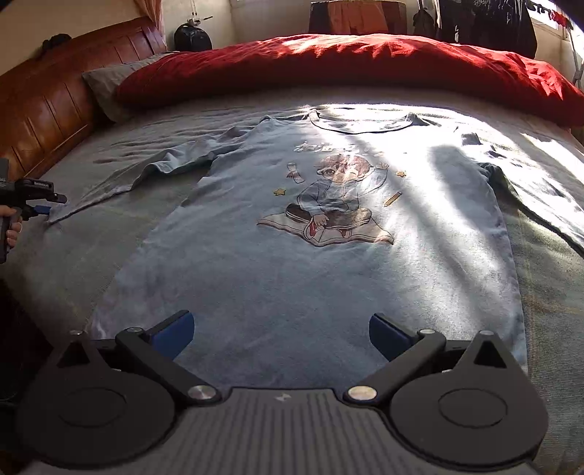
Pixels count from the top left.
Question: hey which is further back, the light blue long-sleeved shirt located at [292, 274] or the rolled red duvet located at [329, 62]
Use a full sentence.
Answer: Of the light blue long-sleeved shirt located at [292, 274] and the rolled red duvet located at [329, 62], the more distant from the viewpoint is the rolled red duvet.

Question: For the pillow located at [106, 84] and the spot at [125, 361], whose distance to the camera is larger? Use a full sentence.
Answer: Looking at the pillow located at [106, 84] and the spot at [125, 361], the one further back is the pillow located at [106, 84].

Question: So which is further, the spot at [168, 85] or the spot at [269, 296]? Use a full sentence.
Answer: Between the spot at [168, 85] and the spot at [269, 296], the one lying at greater depth is the spot at [168, 85].

